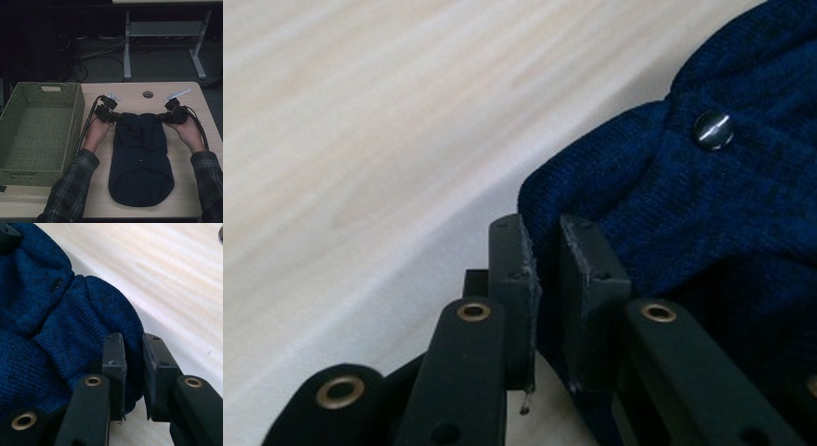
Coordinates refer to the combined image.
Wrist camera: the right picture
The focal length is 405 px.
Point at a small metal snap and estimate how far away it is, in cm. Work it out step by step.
Position in the image: (712, 130)
Edge pixels: (693, 129), (732, 129)
Apparent size = 732 − 693 = 39 px
Actual size ≈ 1.2 cm
Depth = focal length × actual size ÷ apparent size = 405 × 1.2 ÷ 39 = 12.5 cm
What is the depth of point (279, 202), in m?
0.16
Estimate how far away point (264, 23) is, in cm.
19.6
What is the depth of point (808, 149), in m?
0.11
